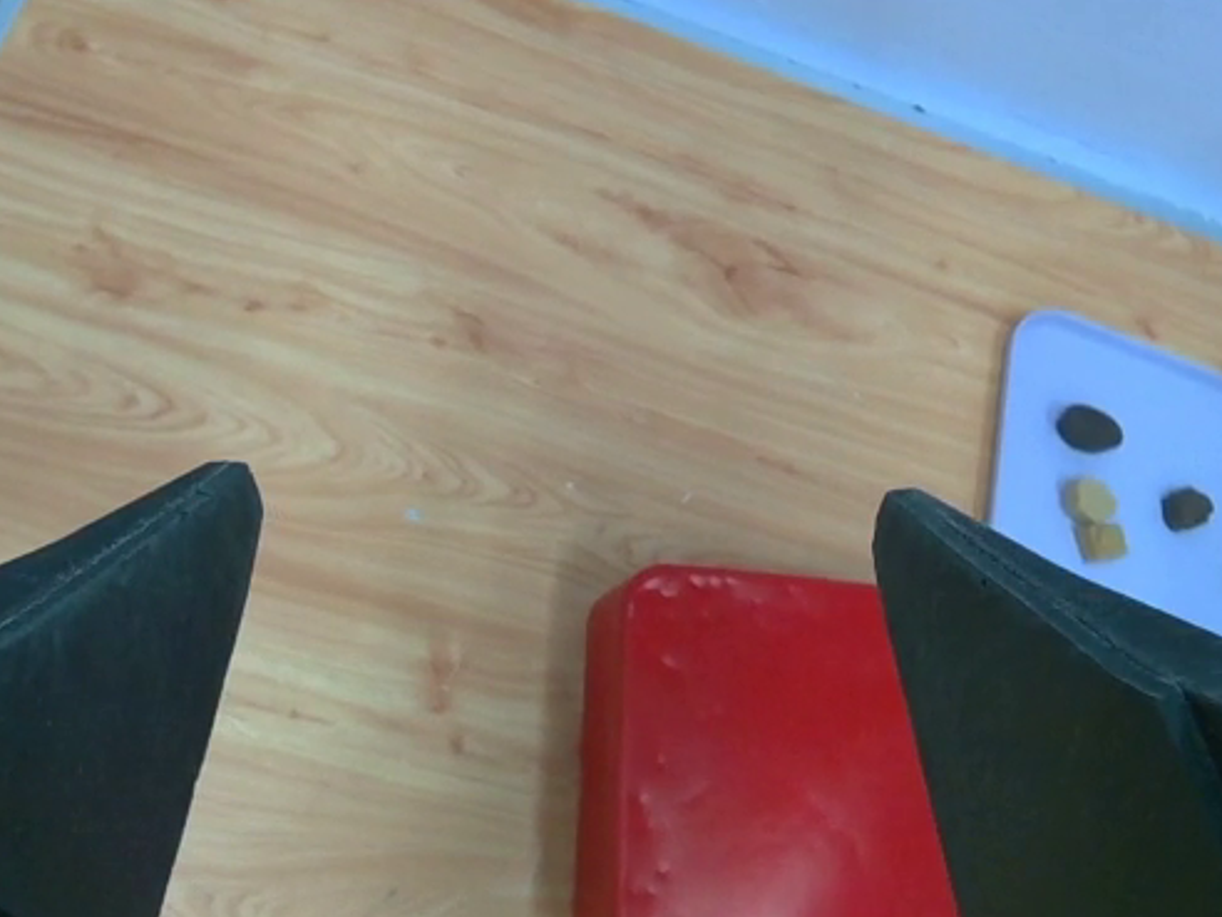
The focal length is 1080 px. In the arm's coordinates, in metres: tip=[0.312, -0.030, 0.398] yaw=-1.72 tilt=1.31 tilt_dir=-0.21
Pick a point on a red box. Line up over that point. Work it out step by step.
Red box: pixel (756, 831)
Where the gripper would land: (366, 751)
Error right in the picture ≈ 0.162 m
Error up in the picture ≈ -0.030 m
Picture right, in the arm's axes = (cos(yaw), sin(yaw)) = (cos(-1.72), sin(-1.72)) = (-0.149, -0.989)
Picture up, in the arm's axes = (-sin(yaw), cos(yaw)) = (0.989, -0.149)
Move = error right · picture right + error up · picture up = 0.162 · (-0.149, -0.989) + (-0.030) · (0.989, -0.149) = (-0.054, -0.156) m
New position = tip + move = (0.312, -0.030) + (-0.054, -0.156) = (0.258, -0.186) m
Distance to move = √((-0.054)² + (-0.156)²) = 0.165 m
Lined up before moving (within 0.02 m)? 0.165 ≥ 0.02, so no
